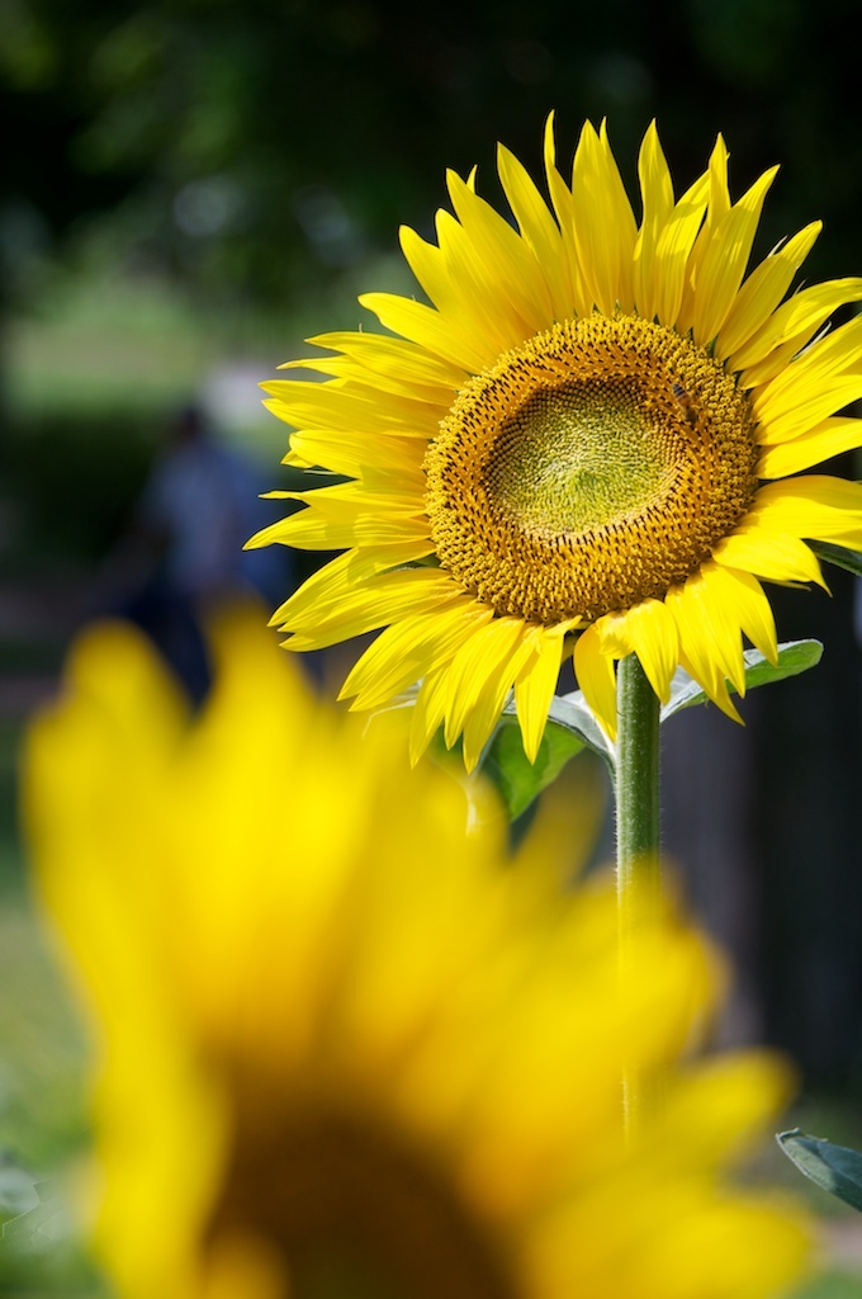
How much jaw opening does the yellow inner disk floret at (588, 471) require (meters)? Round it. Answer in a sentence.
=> The yellow inner disk floret at (588, 471) is roughly 0.11 m across.
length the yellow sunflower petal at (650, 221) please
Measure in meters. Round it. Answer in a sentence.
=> Measured along its longest side, the yellow sunflower petal at (650, 221) is about 0.06 m.
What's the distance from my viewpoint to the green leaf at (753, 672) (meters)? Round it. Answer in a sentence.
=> The camera's distance to the green leaf at (753, 672) comes out to 0.91 m.
